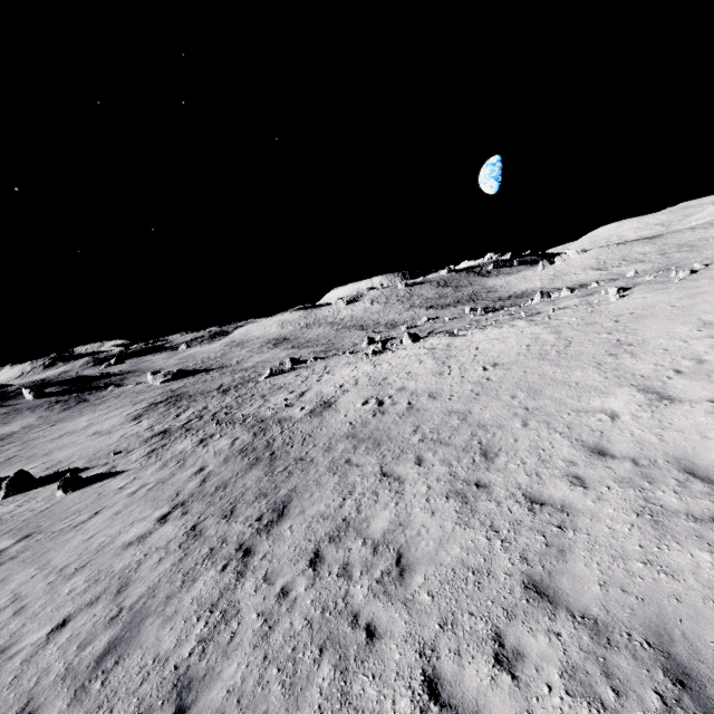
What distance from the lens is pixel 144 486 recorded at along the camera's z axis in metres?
15.0

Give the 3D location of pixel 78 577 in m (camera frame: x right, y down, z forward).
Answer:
(-7.42, 5.87, 9.52)

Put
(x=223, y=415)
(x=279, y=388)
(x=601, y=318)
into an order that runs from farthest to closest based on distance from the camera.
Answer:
(x=279, y=388) > (x=223, y=415) > (x=601, y=318)

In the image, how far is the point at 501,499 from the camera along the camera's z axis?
7840 mm

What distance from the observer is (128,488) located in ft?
50.8

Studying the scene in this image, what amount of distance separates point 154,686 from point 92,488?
48.3 feet

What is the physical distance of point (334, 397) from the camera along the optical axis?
2102 cm

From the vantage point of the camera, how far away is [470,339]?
24.0m

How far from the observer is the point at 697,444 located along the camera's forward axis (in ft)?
24.3

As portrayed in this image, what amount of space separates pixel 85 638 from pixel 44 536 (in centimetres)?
802

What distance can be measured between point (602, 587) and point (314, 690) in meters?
4.48

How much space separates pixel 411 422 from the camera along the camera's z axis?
44.6 ft

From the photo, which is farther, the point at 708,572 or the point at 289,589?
the point at 289,589

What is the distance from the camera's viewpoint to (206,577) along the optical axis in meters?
8.15

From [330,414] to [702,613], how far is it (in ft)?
47.4

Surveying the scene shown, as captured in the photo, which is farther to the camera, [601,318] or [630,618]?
[601,318]

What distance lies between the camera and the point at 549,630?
4.94 meters

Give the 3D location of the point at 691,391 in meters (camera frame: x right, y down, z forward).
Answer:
(8.55, 0.87, 9.13)

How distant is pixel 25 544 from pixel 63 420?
140 ft

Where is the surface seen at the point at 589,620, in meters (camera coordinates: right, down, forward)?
(3.19, 3.62, 4.90)

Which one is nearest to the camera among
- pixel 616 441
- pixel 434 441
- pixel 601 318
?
pixel 616 441

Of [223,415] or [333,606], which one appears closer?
[333,606]

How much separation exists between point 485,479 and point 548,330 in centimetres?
1265
